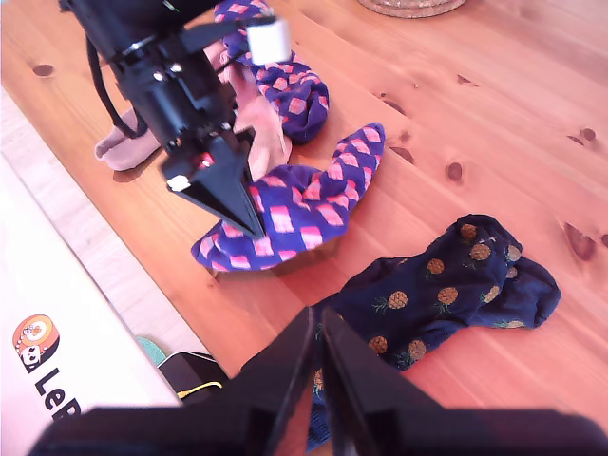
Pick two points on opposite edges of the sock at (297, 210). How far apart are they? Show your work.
True size ≈ 7.5 cm
Edge pixels: (277, 167), (314, 247)
Size in the image = √((314 − 277)² + (247 − 167)²) = 88 px
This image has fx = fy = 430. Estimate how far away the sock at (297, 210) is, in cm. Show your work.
Depth = focal length × true size / size in the image = 430 × 7.5 / 88 = 36.6 cm
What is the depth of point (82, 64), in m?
0.575
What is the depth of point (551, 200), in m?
0.417
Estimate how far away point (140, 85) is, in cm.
27.0
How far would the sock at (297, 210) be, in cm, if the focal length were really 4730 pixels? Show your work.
Depth = focal length × true size / size in the image = 4730 × 7.5 / 88 = 403.1 cm
